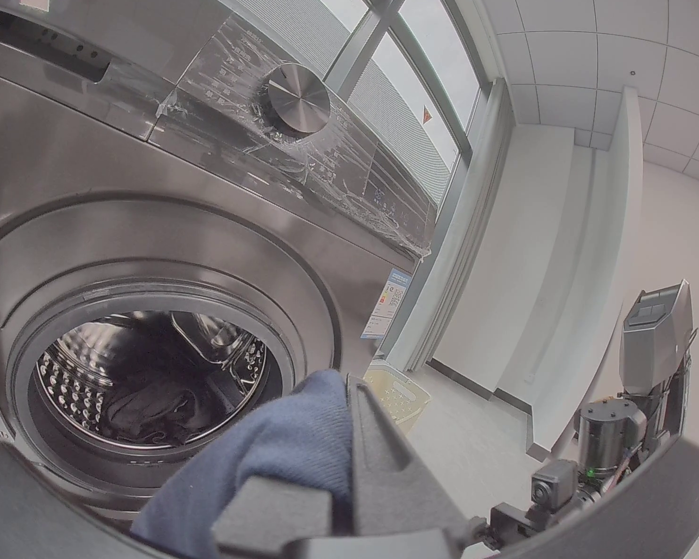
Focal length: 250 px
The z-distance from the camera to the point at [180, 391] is 33.5 cm.
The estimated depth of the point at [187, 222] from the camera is 15.3 cm.
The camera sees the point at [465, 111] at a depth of 179.0 cm.
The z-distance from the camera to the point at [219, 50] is 10.8 cm.
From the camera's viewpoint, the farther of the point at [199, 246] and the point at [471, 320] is the point at [471, 320].
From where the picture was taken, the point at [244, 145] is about 14.8 cm away.
